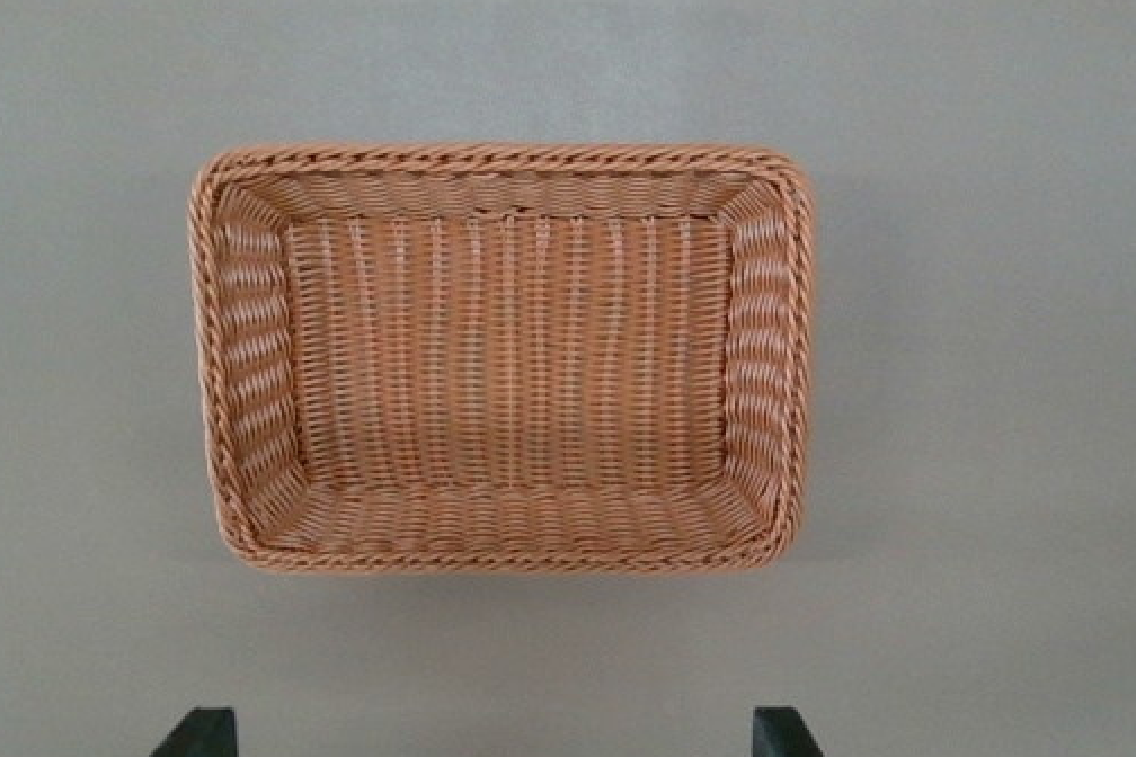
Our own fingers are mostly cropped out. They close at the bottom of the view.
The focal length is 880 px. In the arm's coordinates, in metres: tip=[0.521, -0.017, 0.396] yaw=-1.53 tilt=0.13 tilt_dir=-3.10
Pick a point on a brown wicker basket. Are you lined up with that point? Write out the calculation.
Brown wicker basket: at (487, 354)
Spot straight below the gripper: (535, 361)
Error right in the image ≈ -0.029 m
Error up in the image ≈ 0.005 m
Image right, in the arm's axes = (cos(yaw), sin(yaw)) = (cos(-1.53), sin(-1.53)) = (0.041, -0.999)
Image up, in the arm's axes = (-sin(yaw), cos(yaw)) = (0.999, 0.041)
Move = error right · image right + error up · image up = -0.029 · (0.041, -0.999) + 0.005 · (0.999, 0.041) = (0.004, 0.029) m
Goal = tip + move = (0.521, -0.017) + (0.004, 0.029) = (0.525, 0.012) m
Length of the move = √(0.004² + 0.029²) = 0.029 m
Lined up (within 0.02 m)? 0.029 ≥ 0.02, so no
